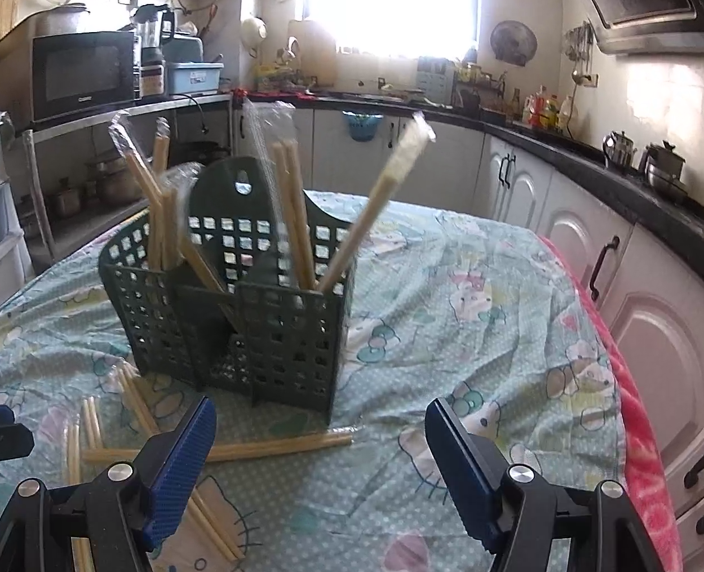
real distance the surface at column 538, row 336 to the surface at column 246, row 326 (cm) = 29.5
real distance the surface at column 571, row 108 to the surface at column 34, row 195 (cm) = 221.3
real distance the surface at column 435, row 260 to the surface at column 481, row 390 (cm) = 22.3
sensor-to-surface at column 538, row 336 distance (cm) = 33.1
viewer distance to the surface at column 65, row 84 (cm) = 58.0
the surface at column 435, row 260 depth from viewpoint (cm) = 45.7
